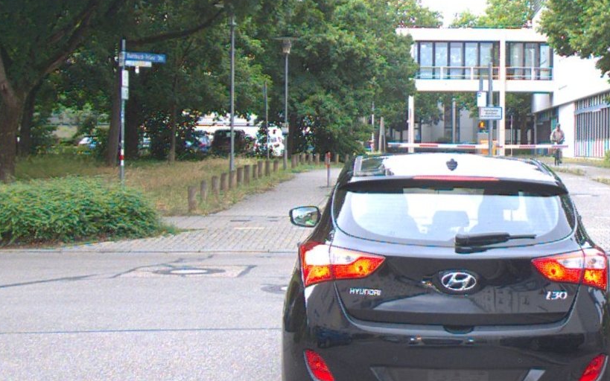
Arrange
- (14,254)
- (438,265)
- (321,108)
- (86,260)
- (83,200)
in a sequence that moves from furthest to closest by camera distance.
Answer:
(321,108), (83,200), (14,254), (86,260), (438,265)

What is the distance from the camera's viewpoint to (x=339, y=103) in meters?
51.9

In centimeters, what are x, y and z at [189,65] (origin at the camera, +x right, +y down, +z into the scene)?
(-444, -462, 4711)

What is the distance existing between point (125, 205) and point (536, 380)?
47.7 feet

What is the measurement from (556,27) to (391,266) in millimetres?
40076

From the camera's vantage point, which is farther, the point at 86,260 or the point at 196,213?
the point at 196,213

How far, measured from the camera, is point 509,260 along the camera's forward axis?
5694 mm

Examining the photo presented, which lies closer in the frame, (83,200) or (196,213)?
(83,200)

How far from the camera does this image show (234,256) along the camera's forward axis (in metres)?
17.3

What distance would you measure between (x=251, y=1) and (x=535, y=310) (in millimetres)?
19955

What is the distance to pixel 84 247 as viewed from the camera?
60.6 ft

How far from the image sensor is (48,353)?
9408 millimetres

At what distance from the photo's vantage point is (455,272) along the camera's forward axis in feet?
18.8

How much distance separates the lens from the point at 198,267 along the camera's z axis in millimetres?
15257

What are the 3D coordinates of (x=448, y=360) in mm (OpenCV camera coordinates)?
(678, 768, 5693)

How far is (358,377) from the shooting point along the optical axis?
5758 millimetres

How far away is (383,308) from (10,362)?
416 centimetres

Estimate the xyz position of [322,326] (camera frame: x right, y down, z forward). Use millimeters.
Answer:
(84, 617, 5776)

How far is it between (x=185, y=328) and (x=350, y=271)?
4495mm

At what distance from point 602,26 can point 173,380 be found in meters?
35.0

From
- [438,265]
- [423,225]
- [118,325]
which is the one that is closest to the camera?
[438,265]

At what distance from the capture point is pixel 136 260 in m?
16.7
